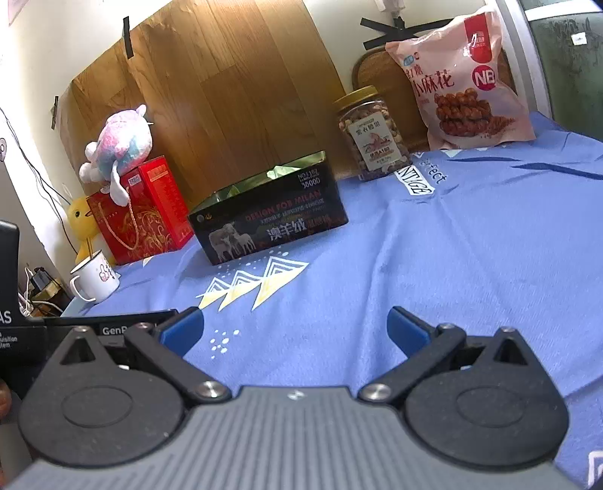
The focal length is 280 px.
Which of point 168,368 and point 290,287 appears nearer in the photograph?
point 168,368

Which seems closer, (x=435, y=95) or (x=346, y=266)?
(x=346, y=266)

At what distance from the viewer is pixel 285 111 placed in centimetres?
50.6

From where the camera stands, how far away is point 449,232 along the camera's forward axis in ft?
0.745

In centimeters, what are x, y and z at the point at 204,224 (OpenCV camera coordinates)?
(-11.8, -2.1, 35.3)

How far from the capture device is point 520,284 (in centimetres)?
14.7

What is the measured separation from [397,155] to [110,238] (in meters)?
0.620

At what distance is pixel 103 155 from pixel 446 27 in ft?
2.155

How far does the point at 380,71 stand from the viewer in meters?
0.443

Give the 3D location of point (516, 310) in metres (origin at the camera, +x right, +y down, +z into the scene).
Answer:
(0.142, 0.045, 0.134)

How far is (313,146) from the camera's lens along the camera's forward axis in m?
0.541

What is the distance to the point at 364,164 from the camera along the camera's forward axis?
0.450 m

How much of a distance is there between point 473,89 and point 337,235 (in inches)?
12.37

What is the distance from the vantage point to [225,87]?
48.9cm

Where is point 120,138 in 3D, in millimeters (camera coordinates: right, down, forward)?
(-335, -194, 436)

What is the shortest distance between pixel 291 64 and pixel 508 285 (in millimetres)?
498

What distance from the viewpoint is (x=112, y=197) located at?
1.539 feet

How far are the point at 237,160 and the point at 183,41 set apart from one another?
297 mm

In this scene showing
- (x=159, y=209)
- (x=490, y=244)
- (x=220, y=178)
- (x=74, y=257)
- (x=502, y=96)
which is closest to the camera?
(x=490, y=244)

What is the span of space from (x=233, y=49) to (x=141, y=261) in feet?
1.539

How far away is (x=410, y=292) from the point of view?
0.632 ft

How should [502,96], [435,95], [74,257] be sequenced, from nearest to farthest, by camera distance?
[502,96], [435,95], [74,257]
